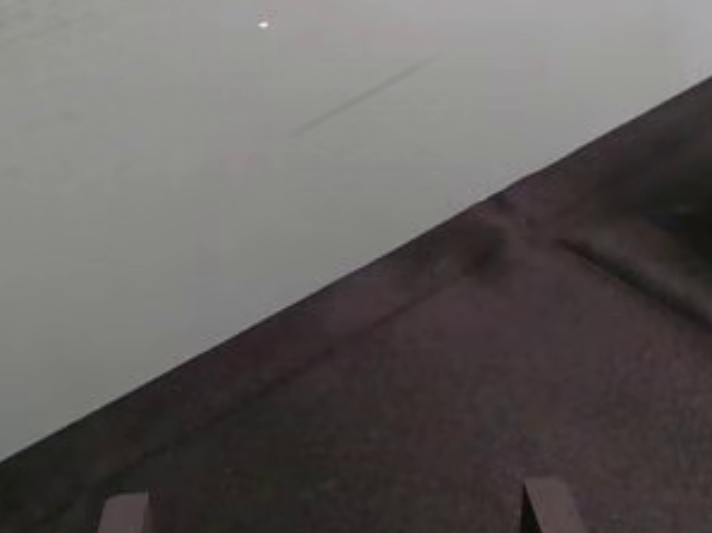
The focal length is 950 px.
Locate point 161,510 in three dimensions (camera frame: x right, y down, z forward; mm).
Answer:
(-74, 91, 363)

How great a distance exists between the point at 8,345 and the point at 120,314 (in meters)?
0.086

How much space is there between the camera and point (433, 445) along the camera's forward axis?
0.344 meters

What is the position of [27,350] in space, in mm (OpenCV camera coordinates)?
(-249, 63, 711)

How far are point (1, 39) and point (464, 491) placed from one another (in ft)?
1.509

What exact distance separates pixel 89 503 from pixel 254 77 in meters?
0.393

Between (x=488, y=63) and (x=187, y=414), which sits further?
(x=488, y=63)

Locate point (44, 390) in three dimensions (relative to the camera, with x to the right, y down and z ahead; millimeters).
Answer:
(-241, 95, 730)

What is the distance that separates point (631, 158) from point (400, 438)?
187 mm

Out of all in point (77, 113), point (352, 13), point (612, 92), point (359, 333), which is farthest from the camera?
point (612, 92)

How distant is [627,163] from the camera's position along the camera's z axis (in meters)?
0.445

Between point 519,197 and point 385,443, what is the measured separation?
0.155 meters

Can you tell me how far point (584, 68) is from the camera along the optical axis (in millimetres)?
809

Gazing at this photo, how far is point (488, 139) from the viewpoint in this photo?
799 mm

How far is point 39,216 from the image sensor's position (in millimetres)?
673

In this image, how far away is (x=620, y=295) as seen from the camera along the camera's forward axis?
0.374 metres

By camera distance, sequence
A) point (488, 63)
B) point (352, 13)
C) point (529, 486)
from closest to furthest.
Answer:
point (529, 486)
point (352, 13)
point (488, 63)

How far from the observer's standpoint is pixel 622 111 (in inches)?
33.19

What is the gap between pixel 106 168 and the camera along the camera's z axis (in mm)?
678

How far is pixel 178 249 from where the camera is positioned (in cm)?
72.7

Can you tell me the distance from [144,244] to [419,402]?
400mm

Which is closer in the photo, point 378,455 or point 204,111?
point 378,455

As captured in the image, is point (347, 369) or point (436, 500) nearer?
point (436, 500)
